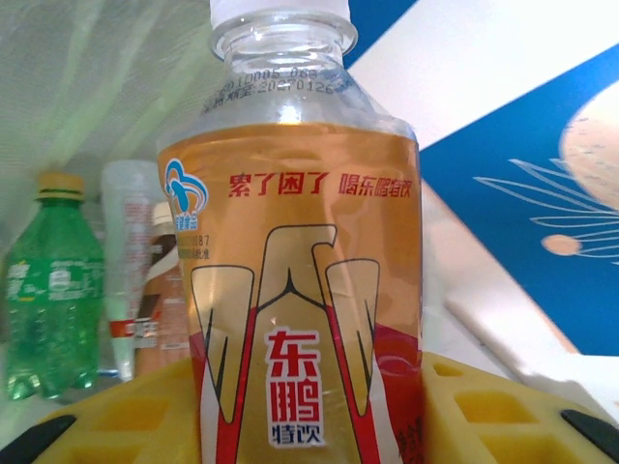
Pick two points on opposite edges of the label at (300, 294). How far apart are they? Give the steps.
Actual size ≈ 4.1 cm
Endpoints: (186, 295), (420, 293)
Size in pixels = √((420 − 186)² + (295 − 293)²) = 234 px
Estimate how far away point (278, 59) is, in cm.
7.1
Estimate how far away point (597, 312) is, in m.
0.49
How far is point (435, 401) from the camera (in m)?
0.07
